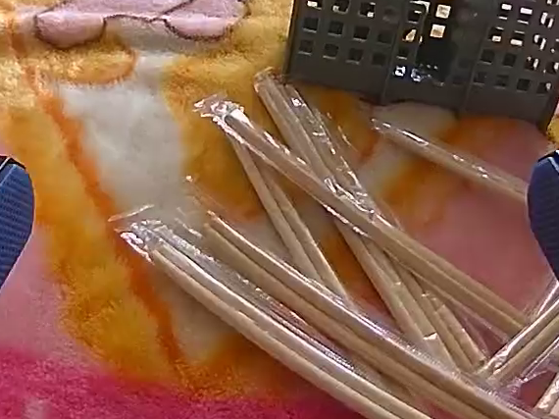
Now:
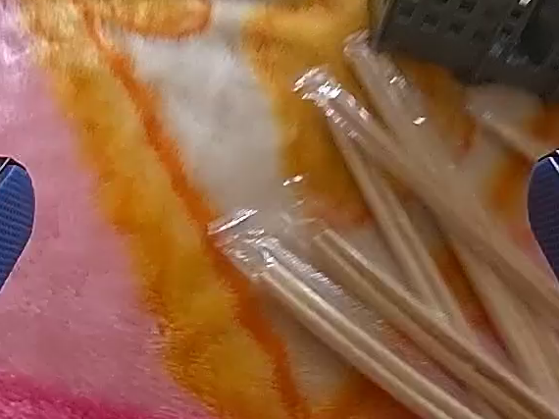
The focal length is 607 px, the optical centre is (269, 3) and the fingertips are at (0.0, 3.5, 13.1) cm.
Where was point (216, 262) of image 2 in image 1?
[116, 245]
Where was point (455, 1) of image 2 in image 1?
[349, 30]
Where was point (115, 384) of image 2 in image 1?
[19, 334]
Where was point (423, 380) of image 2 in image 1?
[307, 345]
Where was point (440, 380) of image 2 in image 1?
[324, 345]
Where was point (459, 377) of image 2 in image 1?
[342, 342]
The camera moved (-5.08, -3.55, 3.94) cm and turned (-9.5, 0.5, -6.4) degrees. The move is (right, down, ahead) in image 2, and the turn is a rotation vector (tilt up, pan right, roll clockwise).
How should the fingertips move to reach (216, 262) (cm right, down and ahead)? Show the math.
Match in image 1: (116, 245)
Lens distortion: significant, but it mostly cancels in the depth
With the camera's turn undone = (116, 245) rotated by (9.5, -0.5, 6.4) degrees = (98, 118)
Disparity in y = 118 - 262 = -144 px
Pixels from centre = 118 - 3 = 115 px
Depth = (focal length * move down - pixels from centre * move ahead) / disparity = (607 * (-3.55) - 115 * 3.94) / (-144) = (-2154.85 - 453.1) / (-144) = -2607.95 / (-144) = 18.1 cm
Right of the camera ≈ -1.7 cm
Down from the camera ≈ 8.3 cm
From the fingertips = (right, down, depth) - fingertips = (-1.7, 8.3, 18.1) - (0.0, 3.5, 13.1) = (-1.7, 4.8, 5.0) cm
Between the fingers? no
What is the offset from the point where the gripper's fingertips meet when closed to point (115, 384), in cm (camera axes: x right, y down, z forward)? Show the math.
Match in image 1: (19, 334)
Lens distortion: significant, but it mostly cancels in the depth
With the camera's turn undone = (19, 334) rotated by (9.5, -0.5, 6.4) degrees = (2, 187)
Disparity in y = 187 - 384 = -197 px
Pixels from centre = 187 - 3 = 184 px
Depth = (focal length * move down - pixels from centre * move ahead) / disparity = (607 * (-3.55) - 184 * 3.94) / (-197) = (-2154.85 - 724.96) / (-197) = -2879.81 / (-197) = 14.6 cm
Right of the camera ≈ -4.5 cm
Down from the camera ≈ 11.0 cm
From the fingertips = (right, down, depth) - fingertips = (-4.5, 11.0, 14.6) - (0.0, 3.5, 13.1) = (-4.5, 7.5, 1.5) cm
Between the fingers? no
